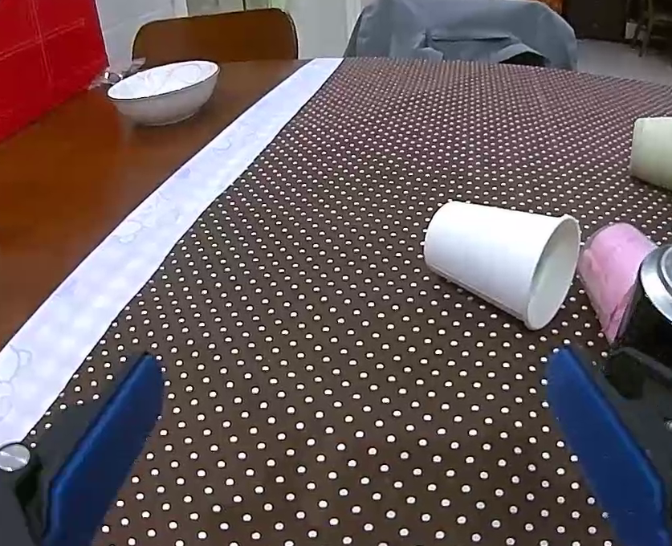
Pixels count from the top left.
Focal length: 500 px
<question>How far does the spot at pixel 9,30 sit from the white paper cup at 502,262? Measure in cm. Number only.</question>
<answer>86.2</answer>
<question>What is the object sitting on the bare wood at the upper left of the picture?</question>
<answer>a white bowl</answer>
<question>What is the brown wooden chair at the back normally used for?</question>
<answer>sitting on</answer>
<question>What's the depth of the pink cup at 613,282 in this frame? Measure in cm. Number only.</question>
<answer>26.8</answer>
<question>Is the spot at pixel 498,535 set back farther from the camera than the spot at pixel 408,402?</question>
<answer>no</answer>
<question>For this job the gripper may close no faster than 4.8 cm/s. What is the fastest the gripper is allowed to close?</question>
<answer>4.8 cm/s</answer>
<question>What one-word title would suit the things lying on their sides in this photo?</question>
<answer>Cups</answer>
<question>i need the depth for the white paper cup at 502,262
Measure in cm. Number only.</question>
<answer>27.9</answer>
